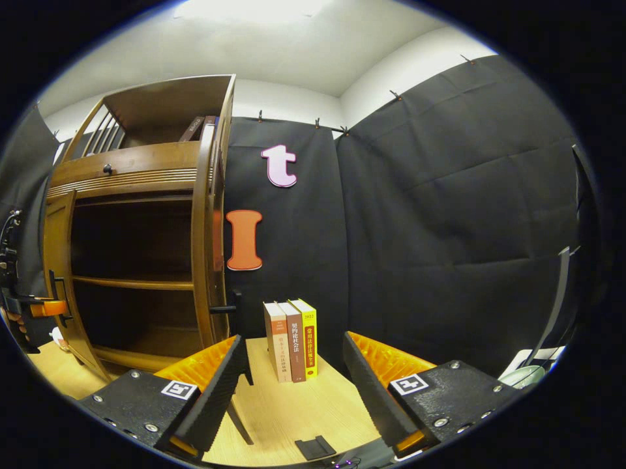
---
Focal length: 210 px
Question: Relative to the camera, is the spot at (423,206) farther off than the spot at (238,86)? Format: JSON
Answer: {"value": false}

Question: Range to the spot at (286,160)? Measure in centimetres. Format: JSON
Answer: {"value_cm": 116.3}

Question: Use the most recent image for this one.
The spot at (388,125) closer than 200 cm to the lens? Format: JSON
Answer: {"value": true}

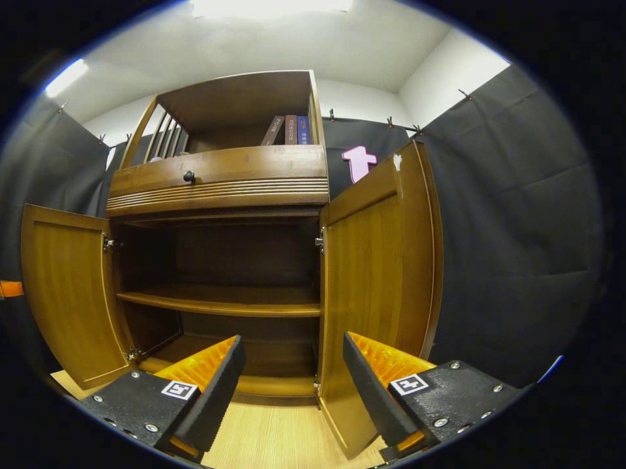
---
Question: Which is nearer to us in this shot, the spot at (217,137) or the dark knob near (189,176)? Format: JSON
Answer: {"value": "dark knob near (189,176)"}

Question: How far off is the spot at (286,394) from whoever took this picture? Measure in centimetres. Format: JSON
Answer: {"value_cm": 42.6}

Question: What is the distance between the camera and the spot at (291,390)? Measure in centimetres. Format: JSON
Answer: {"value_cm": 44.5}

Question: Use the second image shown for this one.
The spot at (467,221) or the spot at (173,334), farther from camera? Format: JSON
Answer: {"value": "spot at (467,221)"}

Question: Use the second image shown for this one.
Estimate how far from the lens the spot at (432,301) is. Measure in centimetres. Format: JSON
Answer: {"value_cm": 11.9}

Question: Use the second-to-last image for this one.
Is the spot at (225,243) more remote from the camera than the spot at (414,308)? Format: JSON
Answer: {"value": true}

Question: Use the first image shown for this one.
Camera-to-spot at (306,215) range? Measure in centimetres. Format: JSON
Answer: {"value_cm": 116.6}

